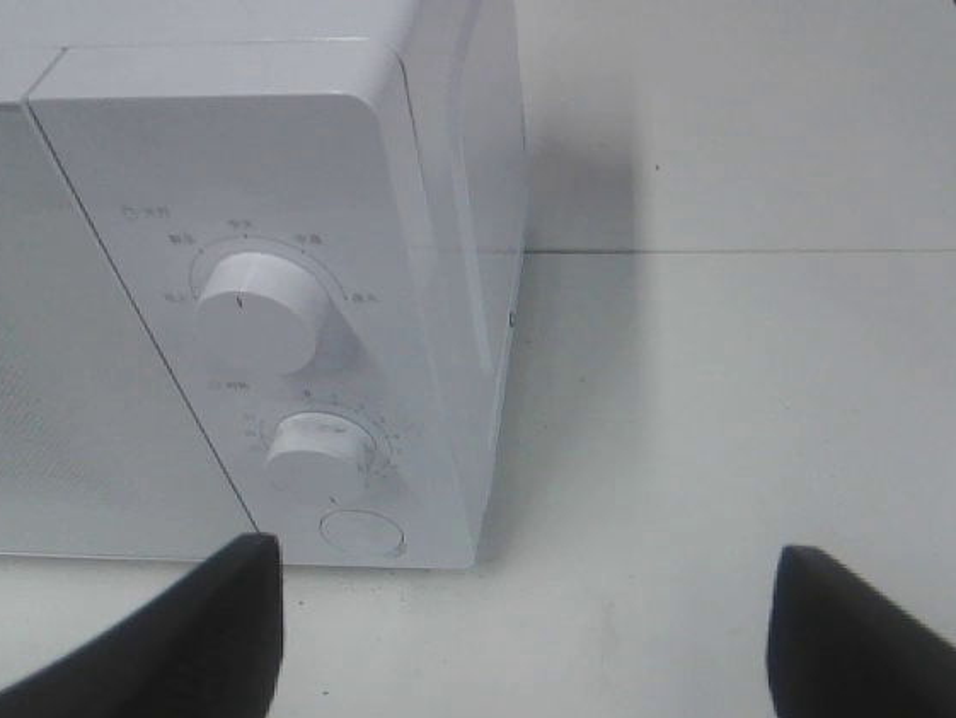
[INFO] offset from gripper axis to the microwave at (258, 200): left: 73mm, up: 34mm
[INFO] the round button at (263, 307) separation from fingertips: 156mm
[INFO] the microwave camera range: 237mm
